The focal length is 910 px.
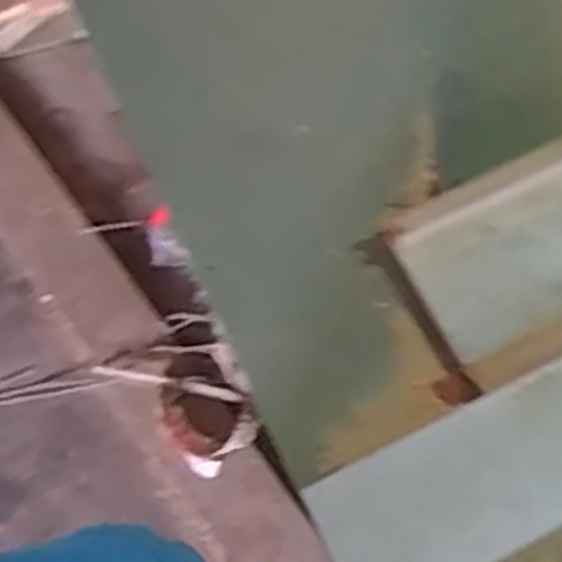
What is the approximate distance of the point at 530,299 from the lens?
0.674 m

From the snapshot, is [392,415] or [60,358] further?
[60,358]

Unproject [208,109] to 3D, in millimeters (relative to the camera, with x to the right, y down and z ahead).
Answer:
(-61, -151, 820)

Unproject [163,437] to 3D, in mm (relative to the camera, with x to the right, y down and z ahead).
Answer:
(-188, 259, 1554)

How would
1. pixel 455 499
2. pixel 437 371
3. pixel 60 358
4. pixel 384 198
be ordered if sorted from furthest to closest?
pixel 60 358
pixel 384 198
pixel 437 371
pixel 455 499

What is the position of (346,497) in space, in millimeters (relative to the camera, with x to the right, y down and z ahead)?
(46, 145, 614)

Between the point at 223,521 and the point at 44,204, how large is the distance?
2.485ft

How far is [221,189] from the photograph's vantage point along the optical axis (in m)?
0.779

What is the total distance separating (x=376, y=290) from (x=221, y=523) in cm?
89.1

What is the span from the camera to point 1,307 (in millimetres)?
1731

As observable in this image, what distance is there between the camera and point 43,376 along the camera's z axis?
1.705 metres

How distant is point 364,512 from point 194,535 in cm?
95.6

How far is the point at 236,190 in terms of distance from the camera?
30.62 inches

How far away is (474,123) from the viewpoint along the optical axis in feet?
2.567

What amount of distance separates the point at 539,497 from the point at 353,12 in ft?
1.613

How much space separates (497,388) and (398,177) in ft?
0.677

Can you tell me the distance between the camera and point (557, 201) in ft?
2.245

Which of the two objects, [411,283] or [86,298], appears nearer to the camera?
[411,283]

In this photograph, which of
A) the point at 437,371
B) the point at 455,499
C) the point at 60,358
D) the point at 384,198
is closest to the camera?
the point at 455,499

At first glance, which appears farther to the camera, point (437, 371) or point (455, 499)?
point (437, 371)

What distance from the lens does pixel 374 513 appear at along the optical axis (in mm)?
608

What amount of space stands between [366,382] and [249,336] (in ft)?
0.352

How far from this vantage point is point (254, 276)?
2.464 feet
